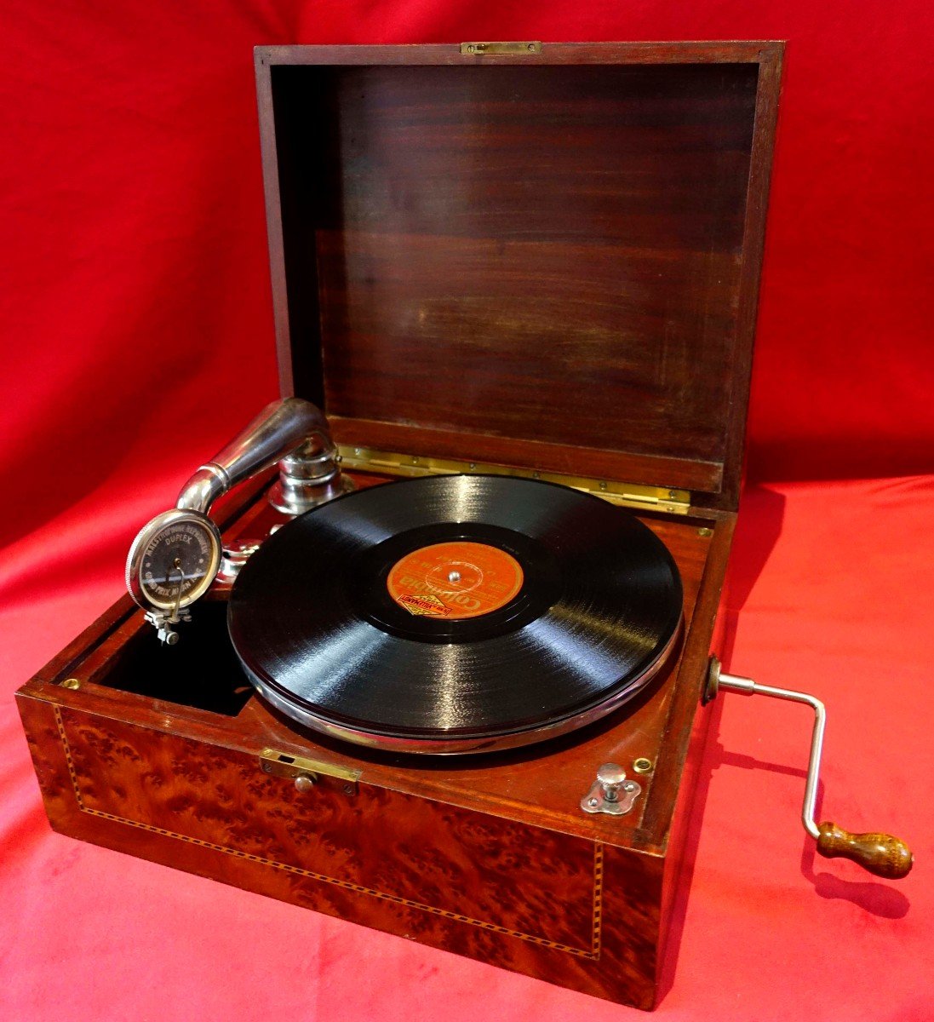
the hinged wooden lid located at (522, 250) how wide
0.324m
Estimate depth: the brass latch located at (307, 771).
0.885m
Before I go further, how long is the vinyl record located at (455, 613)?
0.246m
What's your best estimate of how long the brass latch located at (307, 771) is?
0.050m
From where this photo was taken, how far away is the wooden crank grip located at (867, 850)?
0.896m
